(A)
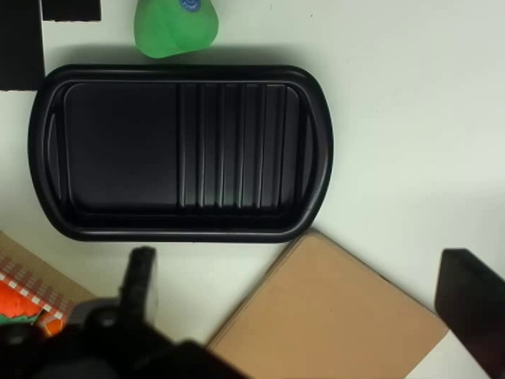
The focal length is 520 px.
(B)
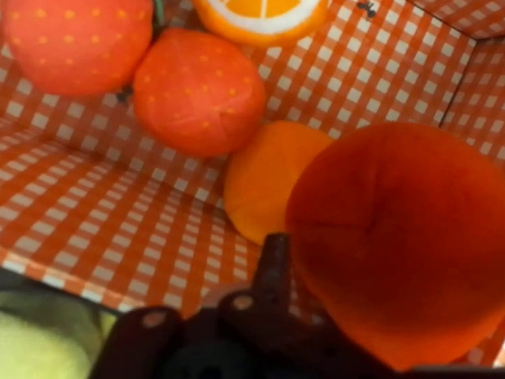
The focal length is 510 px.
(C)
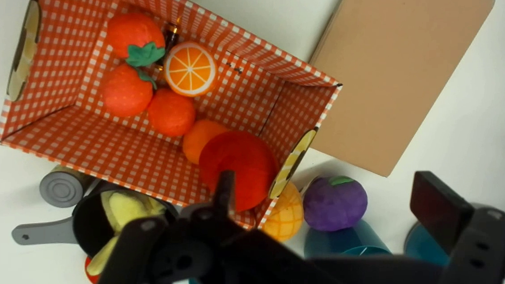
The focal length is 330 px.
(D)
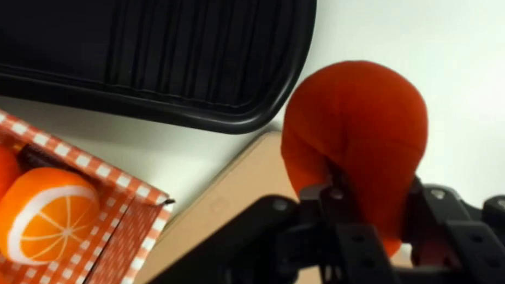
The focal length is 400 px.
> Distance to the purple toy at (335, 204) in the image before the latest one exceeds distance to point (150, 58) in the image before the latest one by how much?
~7.1 centimeters
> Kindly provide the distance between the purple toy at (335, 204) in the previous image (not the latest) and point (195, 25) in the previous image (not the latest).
~25.9 centimeters
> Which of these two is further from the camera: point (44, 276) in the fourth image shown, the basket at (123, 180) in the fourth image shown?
point (44, 276) in the fourth image shown
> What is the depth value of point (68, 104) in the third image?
~35.7 centimeters
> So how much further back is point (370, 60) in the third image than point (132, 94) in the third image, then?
~6.4 centimeters
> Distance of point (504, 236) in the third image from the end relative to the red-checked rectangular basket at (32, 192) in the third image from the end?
~14.6 centimeters
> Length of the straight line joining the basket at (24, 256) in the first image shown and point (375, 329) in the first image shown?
~34.0 centimeters
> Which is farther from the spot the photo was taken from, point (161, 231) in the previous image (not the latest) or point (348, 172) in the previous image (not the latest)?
point (348, 172) in the previous image (not the latest)
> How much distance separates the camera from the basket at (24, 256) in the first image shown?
~45.2 centimeters
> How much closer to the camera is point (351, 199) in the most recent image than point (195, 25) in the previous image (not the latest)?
18.8 centimeters
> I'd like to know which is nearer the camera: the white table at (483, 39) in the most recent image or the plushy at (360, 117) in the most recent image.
the plushy
